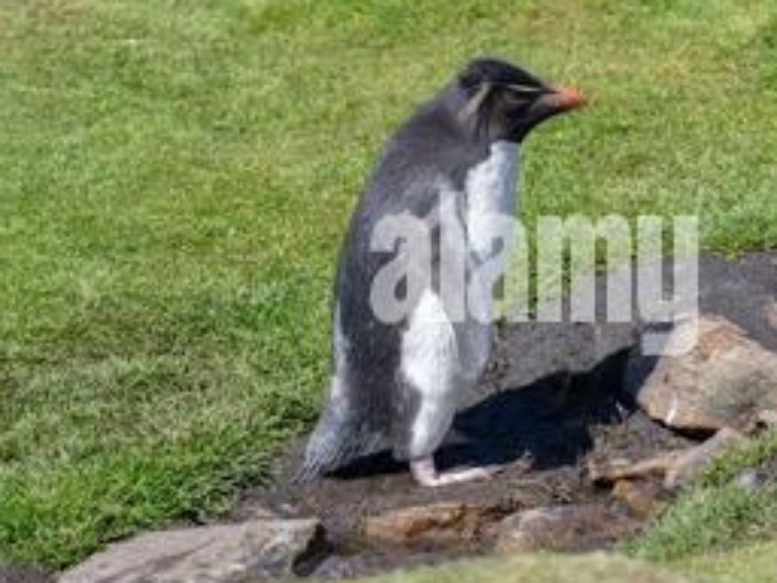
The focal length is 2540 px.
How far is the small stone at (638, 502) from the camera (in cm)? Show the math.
Edge pixels: (612, 496), (665, 496)
Real span: about 25.1 cm
Span in pixels = 665 - 612 = 53 px
Depth = focal length * real span / span in pixels = 2540 * 25.1 / 53 = 1202.9 cm
